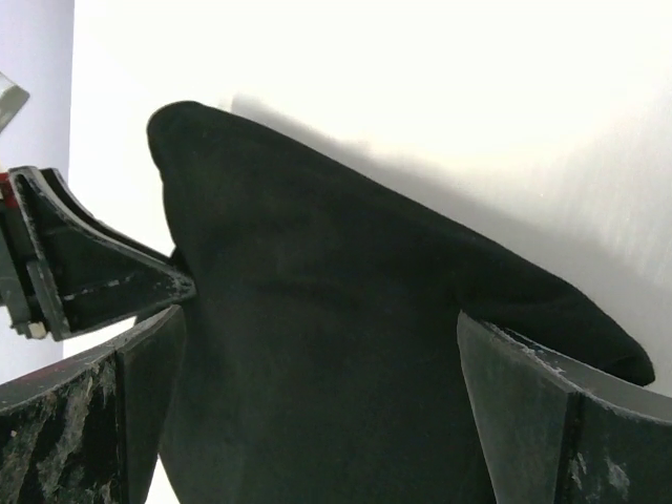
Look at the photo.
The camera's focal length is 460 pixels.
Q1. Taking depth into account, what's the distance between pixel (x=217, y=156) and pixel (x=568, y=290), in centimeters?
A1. ~17.9cm.

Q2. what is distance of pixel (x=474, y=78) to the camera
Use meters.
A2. ~0.162m.

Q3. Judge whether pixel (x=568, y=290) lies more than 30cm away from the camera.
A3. Nope.

